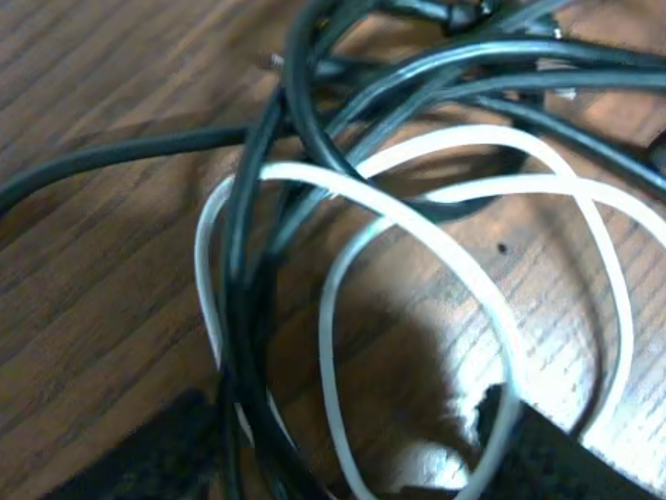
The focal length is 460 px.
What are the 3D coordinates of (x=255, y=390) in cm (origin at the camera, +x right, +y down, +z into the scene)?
(-1.5, 2.8, 9.2)

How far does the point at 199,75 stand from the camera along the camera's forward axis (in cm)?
10.7

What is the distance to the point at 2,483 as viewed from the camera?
99 millimetres

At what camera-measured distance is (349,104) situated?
0.096 m

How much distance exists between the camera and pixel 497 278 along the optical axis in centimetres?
10.9

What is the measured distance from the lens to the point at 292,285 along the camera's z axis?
10.6 cm

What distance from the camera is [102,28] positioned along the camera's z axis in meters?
0.106

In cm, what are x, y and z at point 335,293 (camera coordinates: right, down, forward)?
(0.1, 1.0, 10.6)

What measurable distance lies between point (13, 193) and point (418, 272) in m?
0.092

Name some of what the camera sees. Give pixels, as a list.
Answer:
- white cord (316, 180)

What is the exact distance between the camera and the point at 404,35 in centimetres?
11.1

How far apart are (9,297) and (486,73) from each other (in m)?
0.117

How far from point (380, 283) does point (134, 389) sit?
6.0cm

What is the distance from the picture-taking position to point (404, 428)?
0.106 meters
